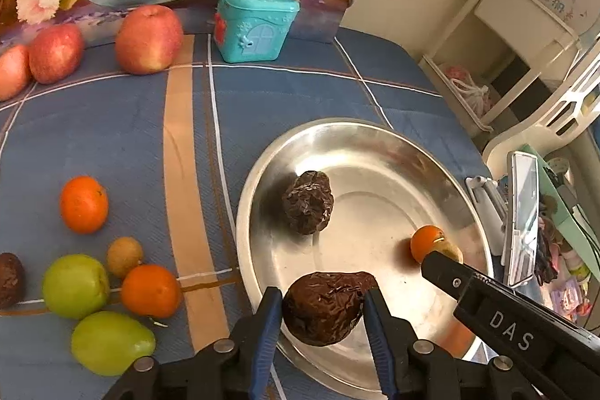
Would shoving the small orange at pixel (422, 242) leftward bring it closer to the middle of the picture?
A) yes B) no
A
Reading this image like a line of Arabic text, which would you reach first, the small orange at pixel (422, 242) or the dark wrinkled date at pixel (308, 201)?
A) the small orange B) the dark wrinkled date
A
